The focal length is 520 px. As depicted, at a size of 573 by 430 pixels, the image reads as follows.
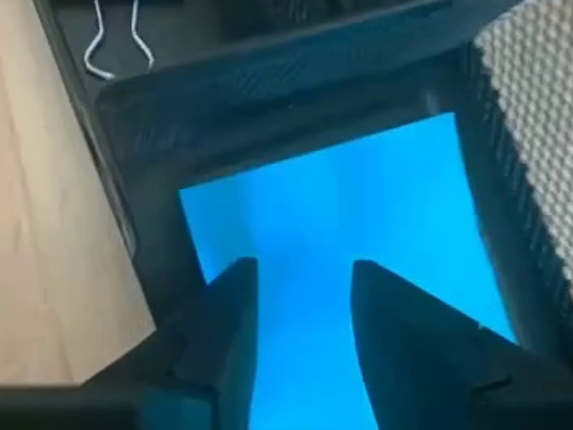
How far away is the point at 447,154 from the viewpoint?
0.420 feet

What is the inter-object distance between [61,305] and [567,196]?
4.76 inches

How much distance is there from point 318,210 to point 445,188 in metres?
0.033

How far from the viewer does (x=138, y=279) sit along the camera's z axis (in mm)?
117

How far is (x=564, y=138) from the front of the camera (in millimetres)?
123

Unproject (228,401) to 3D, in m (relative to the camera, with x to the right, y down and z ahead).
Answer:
(-0.008, 0.025, 0.070)

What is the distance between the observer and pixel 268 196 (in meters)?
0.115

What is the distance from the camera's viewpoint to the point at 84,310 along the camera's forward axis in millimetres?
113

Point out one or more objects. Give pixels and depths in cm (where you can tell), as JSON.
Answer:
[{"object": "black mesh organizer", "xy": [549, 64]}, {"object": "blue block", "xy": [341, 225], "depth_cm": 11.9}]

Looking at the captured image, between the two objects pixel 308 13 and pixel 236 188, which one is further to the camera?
pixel 308 13

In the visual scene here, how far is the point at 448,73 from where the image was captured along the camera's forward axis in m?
0.137

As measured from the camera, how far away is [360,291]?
0.098m

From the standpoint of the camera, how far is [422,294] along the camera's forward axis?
0.088 m

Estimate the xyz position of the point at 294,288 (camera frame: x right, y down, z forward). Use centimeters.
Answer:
(0.2, 1.6, 11.5)

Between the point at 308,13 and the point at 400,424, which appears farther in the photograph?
the point at 308,13

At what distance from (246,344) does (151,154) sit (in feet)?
0.170

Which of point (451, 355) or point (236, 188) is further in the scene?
point (236, 188)

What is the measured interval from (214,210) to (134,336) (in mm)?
34
